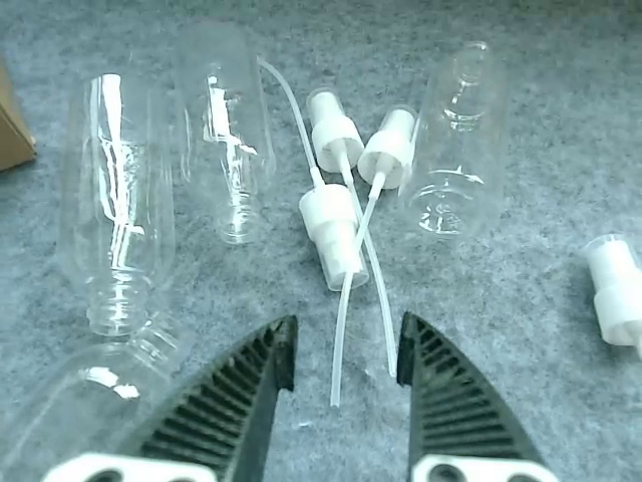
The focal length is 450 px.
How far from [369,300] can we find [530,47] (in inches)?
7.79

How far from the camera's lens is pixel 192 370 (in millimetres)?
172

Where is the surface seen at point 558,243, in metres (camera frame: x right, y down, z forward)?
(0.101, 0.001, 0.203)

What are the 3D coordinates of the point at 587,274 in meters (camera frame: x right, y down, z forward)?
(0.110, 0.014, 0.195)

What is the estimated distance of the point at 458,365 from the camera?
10.9cm

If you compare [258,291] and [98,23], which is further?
[98,23]

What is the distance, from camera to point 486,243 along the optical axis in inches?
7.96

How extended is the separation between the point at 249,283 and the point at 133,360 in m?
0.05

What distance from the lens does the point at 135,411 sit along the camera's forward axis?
163mm

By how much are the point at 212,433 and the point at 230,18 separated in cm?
27.1

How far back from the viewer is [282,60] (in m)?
0.27

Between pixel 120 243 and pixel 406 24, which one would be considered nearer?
pixel 120 243

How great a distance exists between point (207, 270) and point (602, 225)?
0.18 m

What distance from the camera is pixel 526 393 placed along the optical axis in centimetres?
16.8

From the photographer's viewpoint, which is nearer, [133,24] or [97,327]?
[97,327]

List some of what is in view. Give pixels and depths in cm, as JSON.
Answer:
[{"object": "box", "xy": [10, 131], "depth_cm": 20.0}, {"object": "loose tops", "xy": [387, 153], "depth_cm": 20.1}]

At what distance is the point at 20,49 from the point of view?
26.7 centimetres

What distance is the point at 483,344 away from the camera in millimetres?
178
